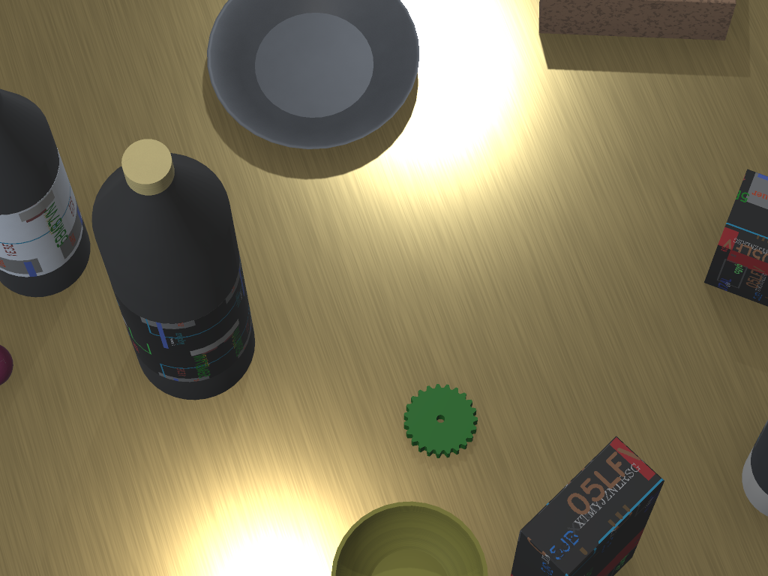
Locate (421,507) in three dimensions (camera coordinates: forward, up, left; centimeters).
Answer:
(140.7, -15.3, -2.6)

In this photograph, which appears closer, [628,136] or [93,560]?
[93,560]

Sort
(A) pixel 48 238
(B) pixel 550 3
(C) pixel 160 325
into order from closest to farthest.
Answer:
(C) pixel 160 325
(A) pixel 48 238
(B) pixel 550 3

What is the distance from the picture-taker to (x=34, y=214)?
1.383 metres

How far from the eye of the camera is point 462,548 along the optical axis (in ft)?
4.632

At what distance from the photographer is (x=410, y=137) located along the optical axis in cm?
155.6

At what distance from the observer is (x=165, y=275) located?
1.260 meters

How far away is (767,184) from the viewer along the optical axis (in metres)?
1.458

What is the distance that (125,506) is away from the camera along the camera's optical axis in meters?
1.447

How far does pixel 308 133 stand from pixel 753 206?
0.341 meters

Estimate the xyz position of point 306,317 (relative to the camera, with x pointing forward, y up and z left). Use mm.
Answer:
(1500, -22, 58)

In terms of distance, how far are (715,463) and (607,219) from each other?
20.5 centimetres

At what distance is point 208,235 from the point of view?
1.259 meters

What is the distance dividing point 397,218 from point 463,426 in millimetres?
175

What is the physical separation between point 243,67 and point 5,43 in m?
0.191

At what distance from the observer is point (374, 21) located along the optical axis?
158.3 centimetres

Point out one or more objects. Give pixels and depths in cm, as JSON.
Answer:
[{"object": "plate", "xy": [313, 67], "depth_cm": 157.4}]

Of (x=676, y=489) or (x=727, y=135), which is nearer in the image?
(x=676, y=489)
